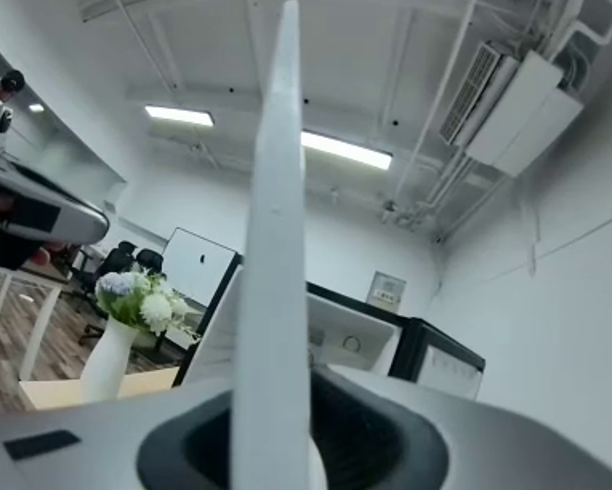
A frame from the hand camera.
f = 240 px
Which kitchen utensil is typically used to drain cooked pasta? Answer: A colander
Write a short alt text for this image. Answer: A tilted gripper-camera view of a white room with flowers in a vase and lit ceiling lights.
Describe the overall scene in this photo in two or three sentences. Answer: The view looks up through a gripper in a white-walled room with bright ceiling lights and a large unit mounted high on the right. A vase of flowers stands on the left near a black-edged white object, with black office chairs and a wood-look floor behind. A pale upright blade-like piece fills the middle of the frame.
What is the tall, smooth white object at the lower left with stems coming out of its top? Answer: A vase
dist the point at pixel x=350, y=337 to the point at x=372, y=168? Tell me briefly. Answer: Best guess: 2.75m.
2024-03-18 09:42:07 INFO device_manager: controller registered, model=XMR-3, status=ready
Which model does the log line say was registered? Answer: XMR-3
